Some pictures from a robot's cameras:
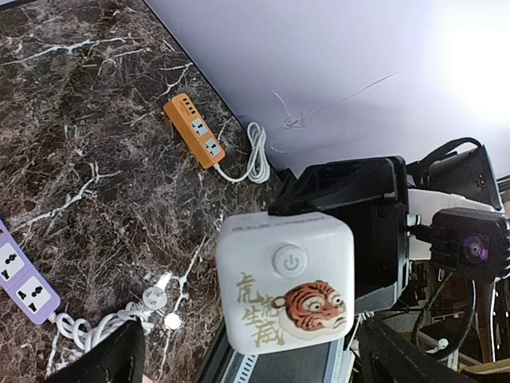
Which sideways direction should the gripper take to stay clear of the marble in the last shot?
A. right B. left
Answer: A
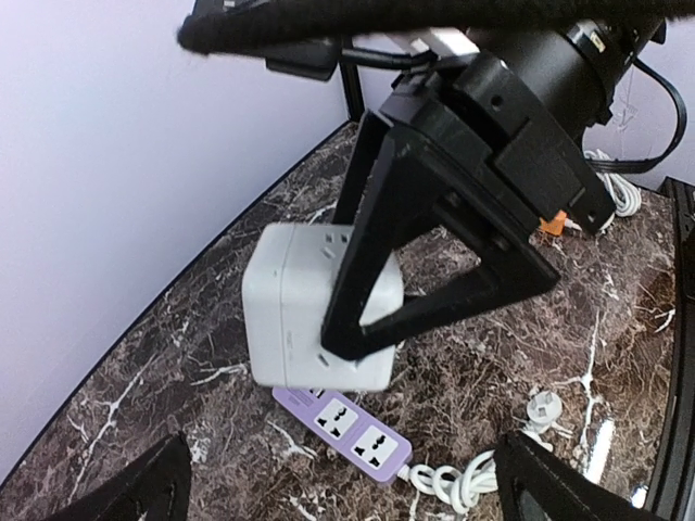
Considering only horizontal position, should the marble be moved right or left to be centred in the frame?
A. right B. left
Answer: B
